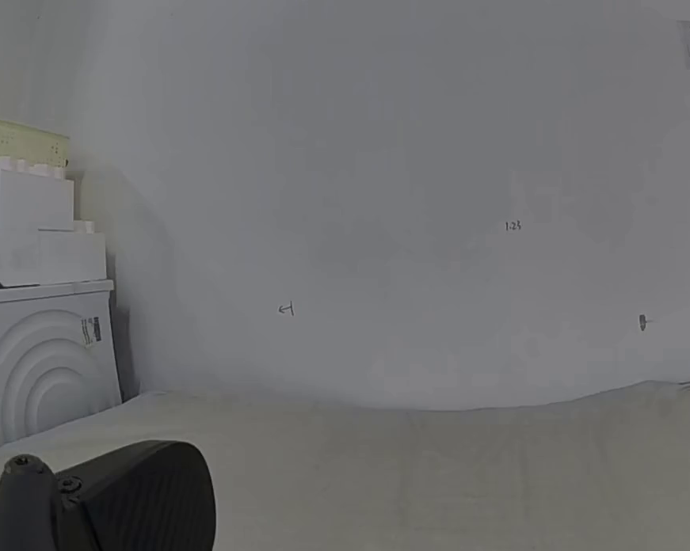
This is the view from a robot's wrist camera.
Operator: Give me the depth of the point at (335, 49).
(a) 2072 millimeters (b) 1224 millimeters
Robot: b
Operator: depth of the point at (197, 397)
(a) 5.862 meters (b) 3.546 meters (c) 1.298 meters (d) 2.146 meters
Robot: c
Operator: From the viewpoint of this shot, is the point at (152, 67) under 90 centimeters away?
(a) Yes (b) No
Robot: b
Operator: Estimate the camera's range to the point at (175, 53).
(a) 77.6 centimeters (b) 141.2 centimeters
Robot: b
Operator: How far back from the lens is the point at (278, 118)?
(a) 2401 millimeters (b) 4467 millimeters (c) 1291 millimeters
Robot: c
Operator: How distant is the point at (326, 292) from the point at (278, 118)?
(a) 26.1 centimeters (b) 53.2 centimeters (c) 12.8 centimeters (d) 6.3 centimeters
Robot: b
